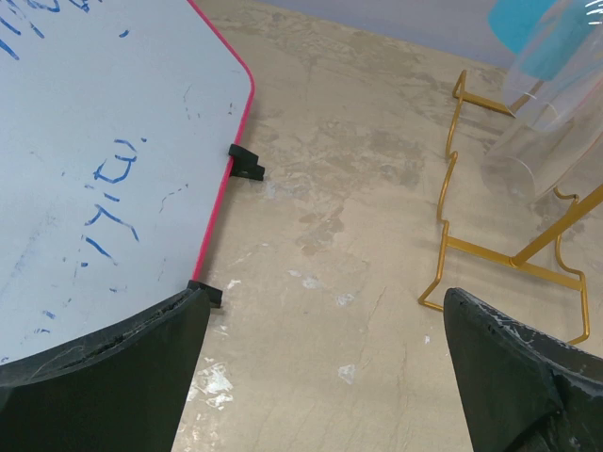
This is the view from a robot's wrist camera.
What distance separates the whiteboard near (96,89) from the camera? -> 29.8 cm
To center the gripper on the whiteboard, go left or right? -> left
